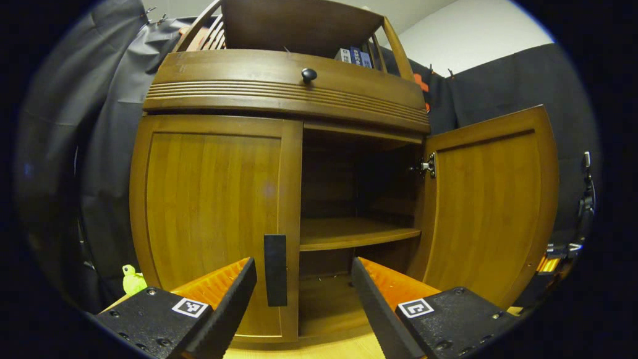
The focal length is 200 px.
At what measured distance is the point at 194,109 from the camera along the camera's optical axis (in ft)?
0.74

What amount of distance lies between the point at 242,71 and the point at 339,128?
188 millimetres

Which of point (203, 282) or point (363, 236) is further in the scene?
point (363, 236)

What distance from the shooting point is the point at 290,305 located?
247 millimetres

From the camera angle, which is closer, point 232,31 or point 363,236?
point 363,236

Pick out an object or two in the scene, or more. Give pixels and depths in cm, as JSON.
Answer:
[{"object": "shoe cabinet", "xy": [281, 106], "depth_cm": 25.9}]

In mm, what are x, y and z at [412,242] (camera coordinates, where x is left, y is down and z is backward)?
(-186, 142, -343)

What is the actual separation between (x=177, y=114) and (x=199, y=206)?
6.29 inches

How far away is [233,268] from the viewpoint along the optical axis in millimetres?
120

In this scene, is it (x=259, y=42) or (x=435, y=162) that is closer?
(x=435, y=162)

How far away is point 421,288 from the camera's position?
9.1 cm

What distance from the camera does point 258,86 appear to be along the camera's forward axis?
0.831 feet

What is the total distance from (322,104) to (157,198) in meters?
0.28

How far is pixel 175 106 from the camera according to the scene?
21.2 centimetres

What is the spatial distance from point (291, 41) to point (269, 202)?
76.9 cm

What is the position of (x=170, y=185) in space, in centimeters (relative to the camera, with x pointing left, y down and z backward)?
(19.8, 1.2, -21.1)

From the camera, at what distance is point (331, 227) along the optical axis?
40.0 centimetres

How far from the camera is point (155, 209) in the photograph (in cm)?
20.1
